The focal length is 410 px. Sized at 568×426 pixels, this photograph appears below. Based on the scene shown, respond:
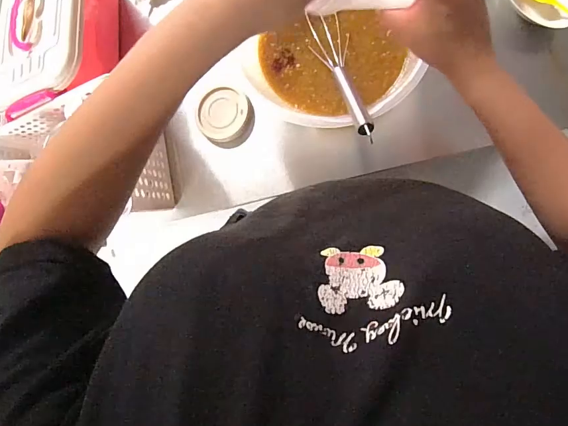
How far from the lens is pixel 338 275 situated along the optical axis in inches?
8.28

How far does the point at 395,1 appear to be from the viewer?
30.6cm

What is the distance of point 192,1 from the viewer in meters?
0.208

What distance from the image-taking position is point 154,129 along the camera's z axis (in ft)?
0.771

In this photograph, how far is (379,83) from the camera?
0.477 metres

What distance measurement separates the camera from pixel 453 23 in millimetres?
275

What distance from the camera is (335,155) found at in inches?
24.80

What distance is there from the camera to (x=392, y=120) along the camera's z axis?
634 mm

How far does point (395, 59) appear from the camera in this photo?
18.70 inches
